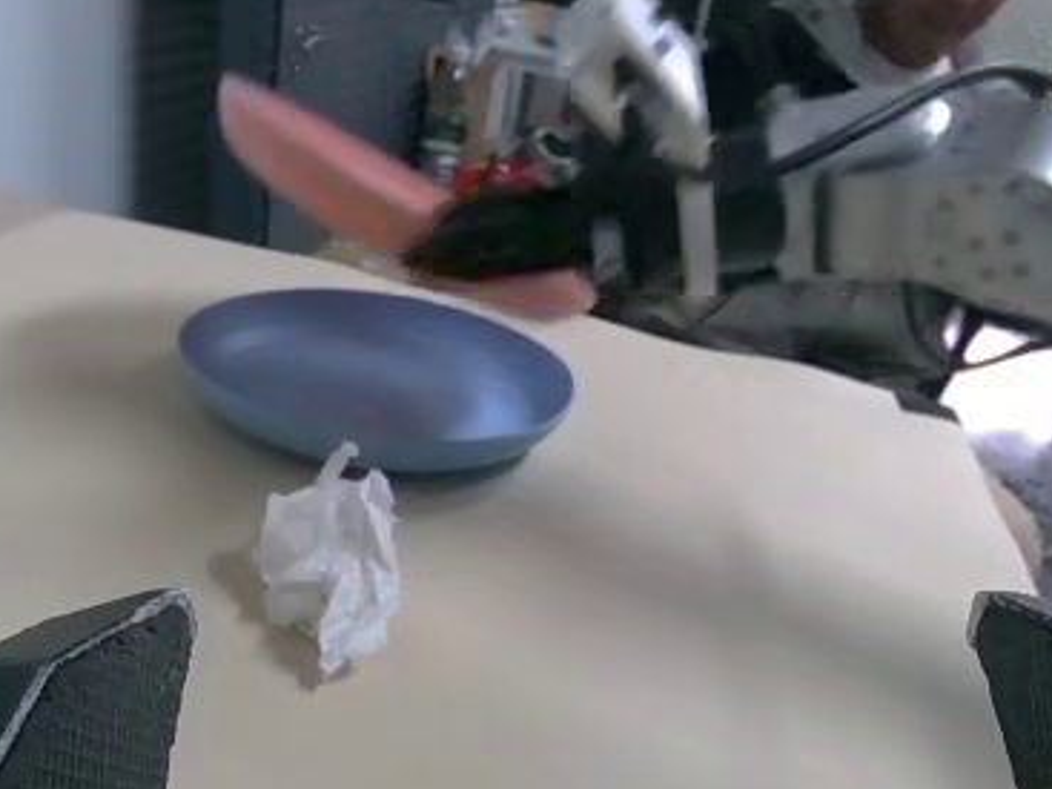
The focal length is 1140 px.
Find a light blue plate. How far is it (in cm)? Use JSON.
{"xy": [374, 377], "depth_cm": 57.1}
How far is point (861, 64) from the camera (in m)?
1.31
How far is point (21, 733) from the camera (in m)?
0.07
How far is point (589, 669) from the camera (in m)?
0.38
